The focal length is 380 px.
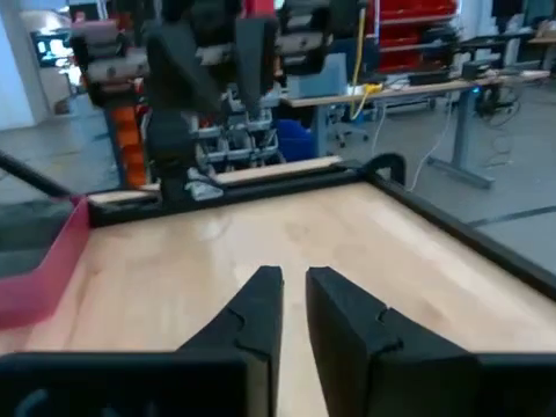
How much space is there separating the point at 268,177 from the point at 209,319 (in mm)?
386

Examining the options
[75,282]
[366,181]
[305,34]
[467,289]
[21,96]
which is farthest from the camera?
[21,96]

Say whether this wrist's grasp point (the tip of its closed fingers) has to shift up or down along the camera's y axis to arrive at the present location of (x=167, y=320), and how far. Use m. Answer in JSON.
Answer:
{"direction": "down", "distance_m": 0.104}

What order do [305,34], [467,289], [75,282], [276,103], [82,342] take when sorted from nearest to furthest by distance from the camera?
[305,34] → [82,342] → [467,289] → [75,282] → [276,103]

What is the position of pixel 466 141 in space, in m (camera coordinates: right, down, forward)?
(1.442, -0.512, 2.954)

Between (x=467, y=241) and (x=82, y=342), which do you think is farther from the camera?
(x=467, y=241)

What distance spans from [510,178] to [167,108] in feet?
10.445

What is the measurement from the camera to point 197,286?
0.457 meters

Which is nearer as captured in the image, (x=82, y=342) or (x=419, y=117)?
(x=82, y=342)

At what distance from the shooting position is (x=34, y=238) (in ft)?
1.514

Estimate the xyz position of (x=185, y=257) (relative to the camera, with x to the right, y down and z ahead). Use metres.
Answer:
(-0.131, 0.070, 0.523)

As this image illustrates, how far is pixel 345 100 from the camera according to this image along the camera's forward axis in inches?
88.16

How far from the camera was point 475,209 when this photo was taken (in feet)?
8.092

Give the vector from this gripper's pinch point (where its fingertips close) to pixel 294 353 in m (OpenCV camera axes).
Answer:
(0.011, 0.116, 0.239)

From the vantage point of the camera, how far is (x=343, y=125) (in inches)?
152.80

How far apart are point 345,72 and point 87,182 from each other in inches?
92.56

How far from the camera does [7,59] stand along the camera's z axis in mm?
4265

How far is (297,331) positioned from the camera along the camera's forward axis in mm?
375

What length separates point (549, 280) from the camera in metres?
0.402

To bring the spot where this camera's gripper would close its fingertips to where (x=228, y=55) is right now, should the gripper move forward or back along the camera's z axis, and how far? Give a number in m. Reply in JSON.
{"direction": "forward", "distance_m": 0.160}

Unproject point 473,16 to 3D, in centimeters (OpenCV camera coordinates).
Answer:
(239.5, -236.1, 472.3)

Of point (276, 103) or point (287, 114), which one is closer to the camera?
point (276, 103)

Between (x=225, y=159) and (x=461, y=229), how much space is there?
184.0cm

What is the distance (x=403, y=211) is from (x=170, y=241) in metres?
0.372

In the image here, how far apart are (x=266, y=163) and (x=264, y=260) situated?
1890 millimetres

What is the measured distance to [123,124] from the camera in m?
2.461

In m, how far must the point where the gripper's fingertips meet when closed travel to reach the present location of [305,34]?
0.229
